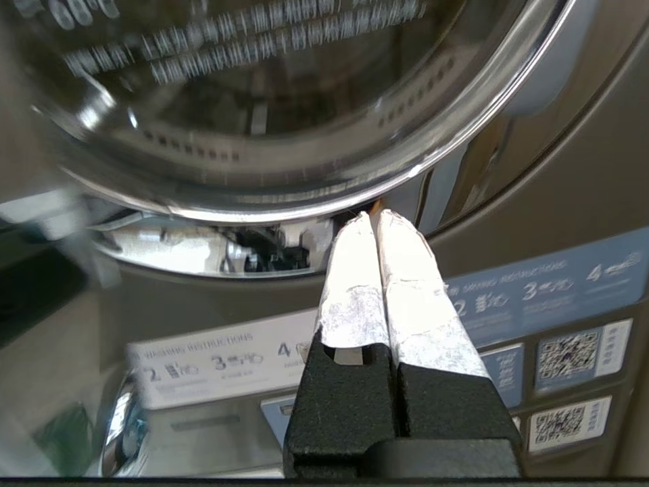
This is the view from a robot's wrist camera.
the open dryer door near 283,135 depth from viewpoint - 321 millimeters
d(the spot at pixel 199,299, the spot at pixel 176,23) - 211 millimeters
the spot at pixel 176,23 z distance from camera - 272 millimeters
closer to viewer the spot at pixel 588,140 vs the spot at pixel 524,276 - the spot at pixel 588,140
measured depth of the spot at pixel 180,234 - 344 millimeters
